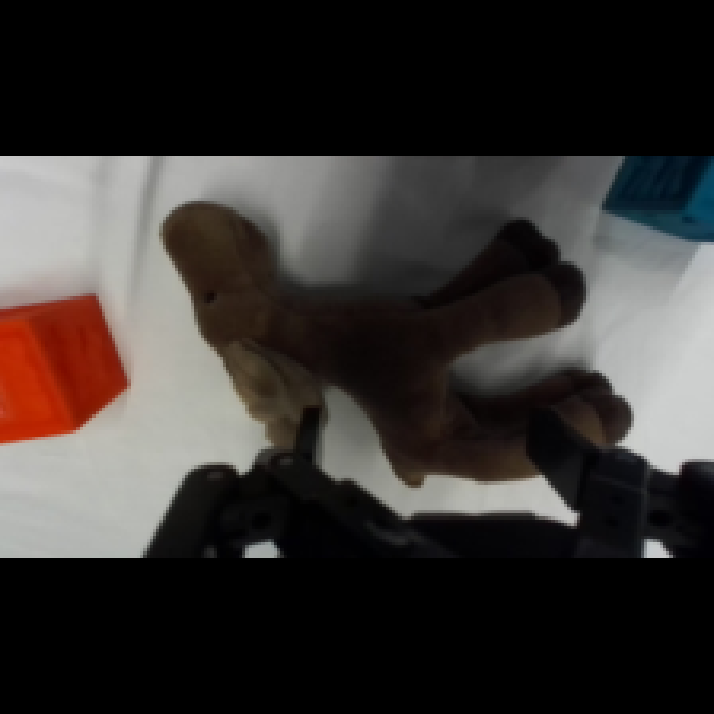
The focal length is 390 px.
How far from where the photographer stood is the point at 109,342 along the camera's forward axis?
8.63 inches

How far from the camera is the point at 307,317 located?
17.6 centimetres

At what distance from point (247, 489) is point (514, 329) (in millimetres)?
135

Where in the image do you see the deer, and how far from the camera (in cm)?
[368, 342], 17.3 cm

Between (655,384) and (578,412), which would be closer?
(578,412)

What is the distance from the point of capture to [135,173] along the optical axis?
0.194 m

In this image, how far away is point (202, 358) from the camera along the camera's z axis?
0.748ft

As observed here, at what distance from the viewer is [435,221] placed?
0.677 ft

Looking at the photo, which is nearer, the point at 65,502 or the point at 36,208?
the point at 36,208

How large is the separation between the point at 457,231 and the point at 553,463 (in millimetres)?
132

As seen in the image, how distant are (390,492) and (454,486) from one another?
0.144ft

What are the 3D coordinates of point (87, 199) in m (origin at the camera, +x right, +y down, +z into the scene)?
(-0.138, -0.083, 0.197)

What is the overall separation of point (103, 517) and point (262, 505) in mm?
238

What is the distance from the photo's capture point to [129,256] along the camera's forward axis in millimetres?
207

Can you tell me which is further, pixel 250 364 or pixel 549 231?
pixel 549 231

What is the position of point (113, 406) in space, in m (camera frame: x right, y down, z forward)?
(-0.150, 0.027, 0.236)

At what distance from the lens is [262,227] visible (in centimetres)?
20.4

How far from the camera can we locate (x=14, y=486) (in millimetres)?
253
